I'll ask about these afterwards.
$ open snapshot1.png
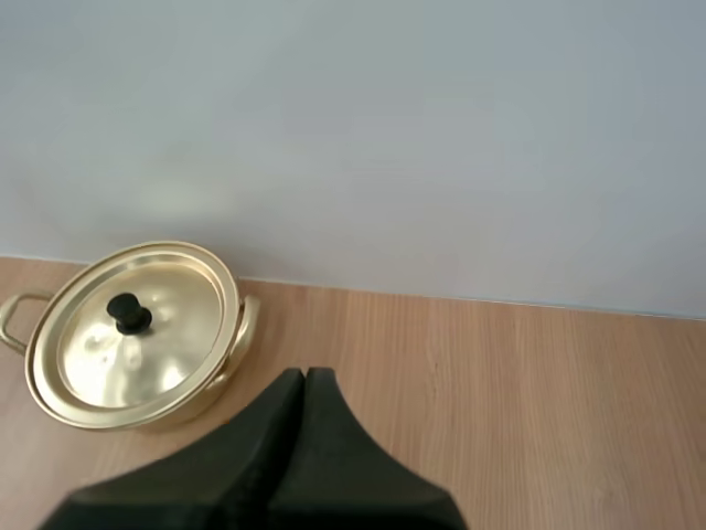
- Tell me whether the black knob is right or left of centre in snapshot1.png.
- Left.
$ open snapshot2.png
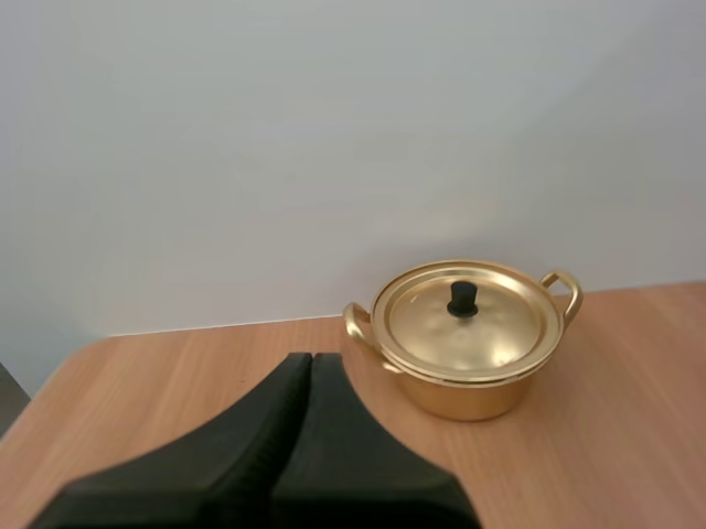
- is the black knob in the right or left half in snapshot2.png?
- Right.
